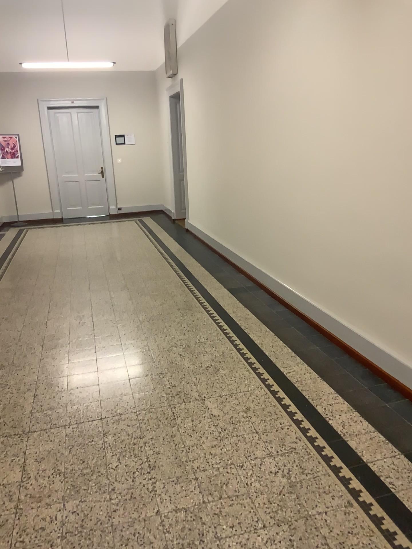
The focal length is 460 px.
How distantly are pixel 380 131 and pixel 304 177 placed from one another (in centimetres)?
103

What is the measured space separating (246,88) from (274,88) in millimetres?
775

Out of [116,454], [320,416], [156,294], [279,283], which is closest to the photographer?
[116,454]

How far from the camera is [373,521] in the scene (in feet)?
6.09

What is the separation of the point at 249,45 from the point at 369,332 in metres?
3.15

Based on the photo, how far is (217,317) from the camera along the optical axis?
407cm

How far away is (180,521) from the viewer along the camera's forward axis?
1898 millimetres

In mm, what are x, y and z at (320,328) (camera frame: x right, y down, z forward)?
(938, 488, 3727)

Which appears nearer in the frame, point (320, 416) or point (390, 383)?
point (320, 416)

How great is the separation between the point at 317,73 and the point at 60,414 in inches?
115

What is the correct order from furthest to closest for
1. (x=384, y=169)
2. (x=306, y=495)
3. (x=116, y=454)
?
1. (x=384, y=169)
2. (x=116, y=454)
3. (x=306, y=495)

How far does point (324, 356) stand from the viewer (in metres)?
3.25

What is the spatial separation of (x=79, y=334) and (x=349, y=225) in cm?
232

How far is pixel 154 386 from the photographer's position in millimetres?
2971

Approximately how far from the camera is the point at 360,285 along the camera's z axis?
124 inches

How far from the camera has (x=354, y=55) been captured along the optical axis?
2.90m

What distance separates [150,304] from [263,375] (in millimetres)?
1751

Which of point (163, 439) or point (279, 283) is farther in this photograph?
point (279, 283)

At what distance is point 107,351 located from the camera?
11.4 ft

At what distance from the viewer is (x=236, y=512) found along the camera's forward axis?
1933 mm

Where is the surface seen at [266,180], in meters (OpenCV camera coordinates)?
(0.60, -0.88, 4.52)

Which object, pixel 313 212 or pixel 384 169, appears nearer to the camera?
pixel 384 169

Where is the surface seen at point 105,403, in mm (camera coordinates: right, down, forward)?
(-611, 825, 2787)
